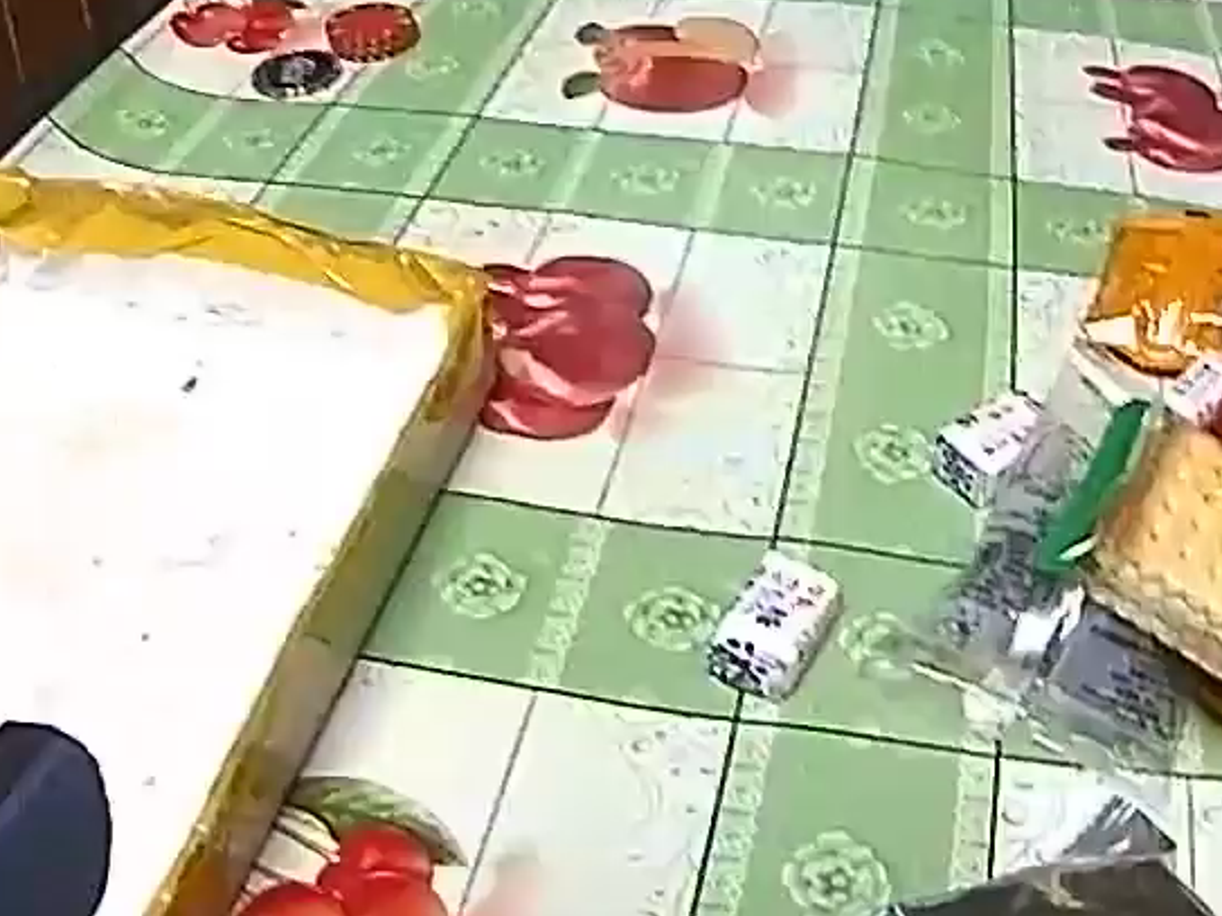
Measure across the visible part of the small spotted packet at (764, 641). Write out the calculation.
Real size ≈ 3.4 cm
Edge pixels: (736, 690), (808, 565)
Apparent size = sqrt((808 - 736)^2 + (690 - 565)^2) = 144 px
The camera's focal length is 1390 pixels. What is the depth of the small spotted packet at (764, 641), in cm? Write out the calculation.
Depth = focal length * real size / apparent size = 1390 * 3.4 / 144 = 32.8 cm
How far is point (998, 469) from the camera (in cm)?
35.4
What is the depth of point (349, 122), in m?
0.516
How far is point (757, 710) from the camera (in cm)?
30.9
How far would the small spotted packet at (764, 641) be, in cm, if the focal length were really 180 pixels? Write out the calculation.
Depth = focal length * real size / apparent size = 180 * 3.4 / 144 = 4.2 cm
